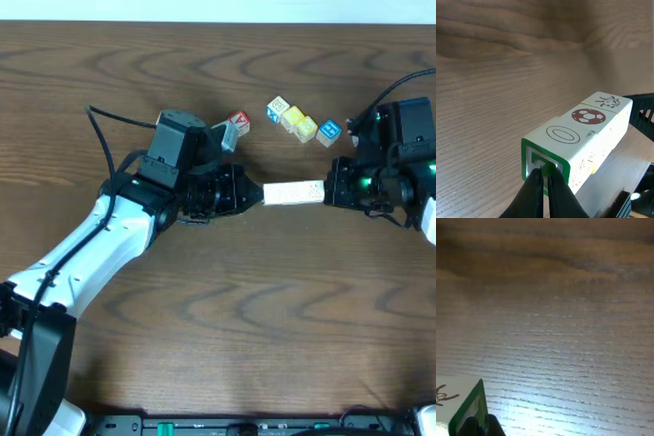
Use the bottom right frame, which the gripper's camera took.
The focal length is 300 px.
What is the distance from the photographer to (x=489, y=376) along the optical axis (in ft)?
0.74

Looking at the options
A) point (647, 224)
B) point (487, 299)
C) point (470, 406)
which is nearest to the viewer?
point (470, 406)

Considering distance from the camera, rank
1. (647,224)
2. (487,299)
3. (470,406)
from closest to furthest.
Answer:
(470,406) < (647,224) < (487,299)

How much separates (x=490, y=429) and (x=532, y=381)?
14.1 cm

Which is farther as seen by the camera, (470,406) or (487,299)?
(487,299)

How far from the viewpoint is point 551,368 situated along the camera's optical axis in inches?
8.53

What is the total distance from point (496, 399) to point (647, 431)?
101 mm

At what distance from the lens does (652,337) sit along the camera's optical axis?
203 mm

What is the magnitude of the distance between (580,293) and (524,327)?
4.4 cm

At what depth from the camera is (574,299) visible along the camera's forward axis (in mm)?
210

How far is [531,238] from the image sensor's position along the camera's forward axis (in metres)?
0.21

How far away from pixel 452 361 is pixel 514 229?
0.11 metres

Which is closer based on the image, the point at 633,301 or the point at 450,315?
the point at 633,301

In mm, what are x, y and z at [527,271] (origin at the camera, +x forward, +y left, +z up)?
(215, 13, 38)

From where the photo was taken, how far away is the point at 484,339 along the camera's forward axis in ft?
0.74

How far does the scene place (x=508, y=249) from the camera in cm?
21.6

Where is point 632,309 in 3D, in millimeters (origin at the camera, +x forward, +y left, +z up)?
(204, -51, 11)

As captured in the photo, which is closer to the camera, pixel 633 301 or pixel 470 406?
pixel 470 406

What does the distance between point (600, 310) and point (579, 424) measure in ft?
0.25

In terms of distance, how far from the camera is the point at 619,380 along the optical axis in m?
0.21

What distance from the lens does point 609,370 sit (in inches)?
8.25

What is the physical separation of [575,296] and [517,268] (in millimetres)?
44

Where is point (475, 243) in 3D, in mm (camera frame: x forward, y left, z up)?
(221, 51, 62)
